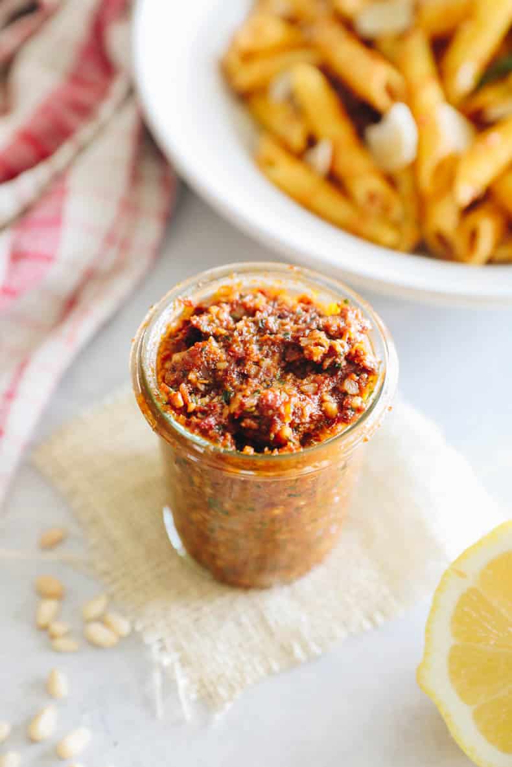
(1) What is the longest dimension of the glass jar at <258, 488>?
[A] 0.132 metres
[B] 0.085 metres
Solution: [B] 0.085 metres
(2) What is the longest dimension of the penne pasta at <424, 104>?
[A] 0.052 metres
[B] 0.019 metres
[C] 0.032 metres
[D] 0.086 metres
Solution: [A] 0.052 metres
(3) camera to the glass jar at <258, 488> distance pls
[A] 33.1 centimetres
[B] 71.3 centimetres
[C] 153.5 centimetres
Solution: [A] 33.1 centimetres
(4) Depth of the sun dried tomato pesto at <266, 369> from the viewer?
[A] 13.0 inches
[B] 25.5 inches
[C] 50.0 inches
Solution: [A] 13.0 inches
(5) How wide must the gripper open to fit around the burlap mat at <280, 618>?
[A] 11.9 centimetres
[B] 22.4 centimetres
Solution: [A] 11.9 centimetres
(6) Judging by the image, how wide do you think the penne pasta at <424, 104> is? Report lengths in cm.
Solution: 1.1 centimetres
